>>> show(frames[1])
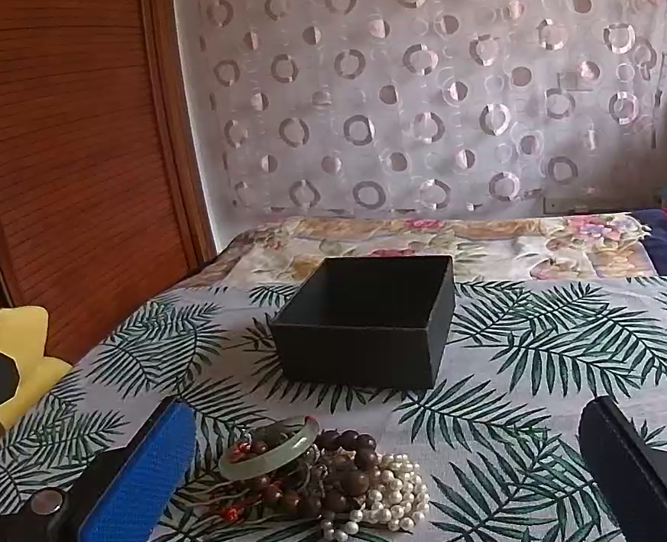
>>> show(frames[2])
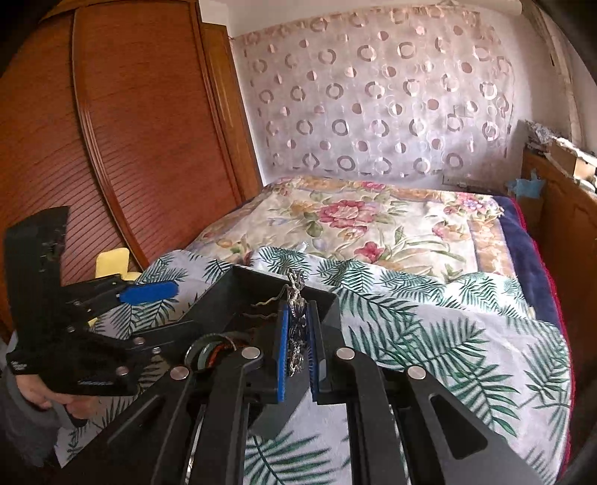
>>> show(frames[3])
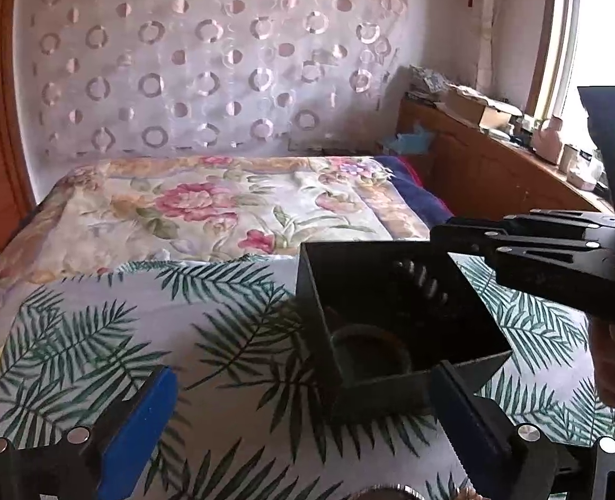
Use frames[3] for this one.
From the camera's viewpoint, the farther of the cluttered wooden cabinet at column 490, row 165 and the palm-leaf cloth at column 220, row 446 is the cluttered wooden cabinet.
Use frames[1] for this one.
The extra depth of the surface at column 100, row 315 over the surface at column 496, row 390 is 31.8 inches.
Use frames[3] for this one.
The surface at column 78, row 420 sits 6.3 inches from the camera.
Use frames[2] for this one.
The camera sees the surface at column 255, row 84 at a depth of 67.1 inches.
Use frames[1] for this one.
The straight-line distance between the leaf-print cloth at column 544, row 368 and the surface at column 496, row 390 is 1.8 inches.
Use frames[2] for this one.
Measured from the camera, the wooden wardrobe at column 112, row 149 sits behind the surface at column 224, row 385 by 21.8 inches.
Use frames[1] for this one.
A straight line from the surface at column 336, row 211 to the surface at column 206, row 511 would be 85.0 inches long.
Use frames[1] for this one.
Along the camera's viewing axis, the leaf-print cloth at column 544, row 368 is 13.3 inches out.
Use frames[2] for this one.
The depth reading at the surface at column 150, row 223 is 33.6 inches.
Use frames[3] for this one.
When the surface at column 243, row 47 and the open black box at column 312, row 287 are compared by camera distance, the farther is the surface at column 243, row 47.
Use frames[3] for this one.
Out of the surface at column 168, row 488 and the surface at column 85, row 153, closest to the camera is the surface at column 168, row 488.
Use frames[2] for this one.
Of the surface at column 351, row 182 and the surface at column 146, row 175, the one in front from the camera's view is the surface at column 146, row 175.
